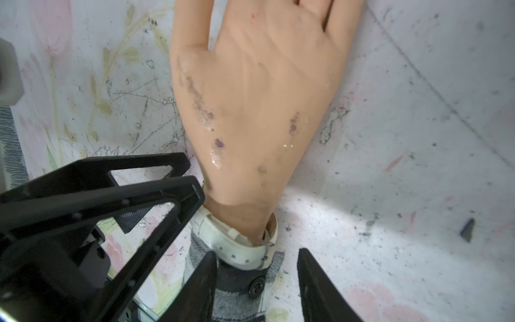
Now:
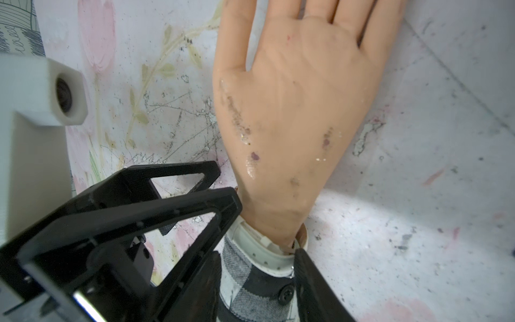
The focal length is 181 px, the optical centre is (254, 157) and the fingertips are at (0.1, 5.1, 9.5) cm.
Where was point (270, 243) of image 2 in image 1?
[237, 235]
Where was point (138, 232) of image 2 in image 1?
[74, 226]
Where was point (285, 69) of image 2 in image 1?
[250, 49]
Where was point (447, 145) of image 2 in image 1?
[405, 132]
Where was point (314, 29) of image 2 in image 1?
[279, 9]
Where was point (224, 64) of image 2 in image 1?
[182, 41]
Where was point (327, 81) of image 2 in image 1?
[293, 64]
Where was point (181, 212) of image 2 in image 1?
[131, 202]
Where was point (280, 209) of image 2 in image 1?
[247, 199]
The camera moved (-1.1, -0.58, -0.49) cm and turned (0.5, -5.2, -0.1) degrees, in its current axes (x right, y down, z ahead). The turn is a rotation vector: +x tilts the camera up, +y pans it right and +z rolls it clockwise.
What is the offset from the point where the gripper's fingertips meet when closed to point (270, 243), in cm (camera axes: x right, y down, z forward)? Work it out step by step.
Same point in image 1: (237, 235)
Lens distortion: small
Corrected for the turn = (237, 235) rotated by (-0.5, 5.2, 0.1) degrees = (253, 237)
Disparity in x = 253 - 270 = -17 px
Pixels from centre = 253 - 254 = -1 px
Depth = (focal length * move right - pixels from centre * move ahead) / disparity = (181 * (-1.1) - (-1) * (-0.49)) / (-17) = (-199.1 - 0.49) / (-17) = -199.59 / (-17) = 11.7 cm
Right of the camera ~ 1.0 cm
Down from the camera ~ 5.2 cm
Offset = (right, down, depth) - fingertips = (1.0, 5.2, 11.7) - (0.1, 5.1, 9.5) = (0.9, 0.1, 2.2) cm
Between the fingers? no
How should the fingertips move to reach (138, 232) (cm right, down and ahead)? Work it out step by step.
Same point in image 1: (74, 226)
Lens distortion: small
Corrected for the turn = (74, 226) rotated by (-0.5, 5.2, 0.1) degrees = (103, 222)
Disparity in x = 103 - 138 = -35 px
Pixels from centre = 103 - 254 = -151 px
Depth = (focal length * move right - pixels from centre * move ahead) / disparity = (181 * (-1.1) - (-151) * (-0.49)) / (-35) = (-199.1 - 73.99) / (-35) = -273.09 / (-35) = 7.8 cm
Right of the camera ~ -5.1 cm
Down from the camera ~ 3.0 cm
Offset = (right, down, depth) - fingertips = (-5.1, 3.0, 7.8) - (0.1, 5.1, 9.5) = (-5.2, -2.1, -1.7) cm
Between the fingers? no
